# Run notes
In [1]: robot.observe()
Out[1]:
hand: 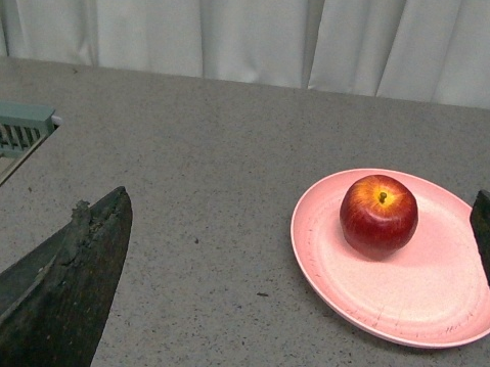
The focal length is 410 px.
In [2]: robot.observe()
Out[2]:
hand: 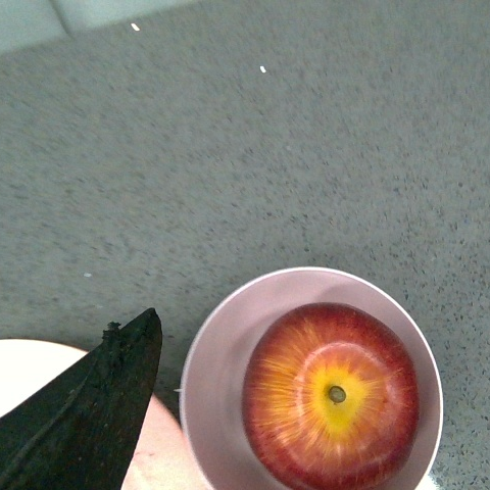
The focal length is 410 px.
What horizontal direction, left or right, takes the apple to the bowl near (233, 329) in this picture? Left
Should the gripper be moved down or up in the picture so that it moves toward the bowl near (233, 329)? Down
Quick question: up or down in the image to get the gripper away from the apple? Up
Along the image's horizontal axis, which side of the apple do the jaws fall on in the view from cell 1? Left
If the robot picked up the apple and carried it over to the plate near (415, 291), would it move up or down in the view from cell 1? Down
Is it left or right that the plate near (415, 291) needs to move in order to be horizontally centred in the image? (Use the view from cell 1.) Left
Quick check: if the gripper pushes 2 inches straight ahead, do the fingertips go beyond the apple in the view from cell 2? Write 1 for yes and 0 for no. 1
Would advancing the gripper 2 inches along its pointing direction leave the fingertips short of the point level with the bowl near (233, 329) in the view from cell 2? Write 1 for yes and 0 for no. 1
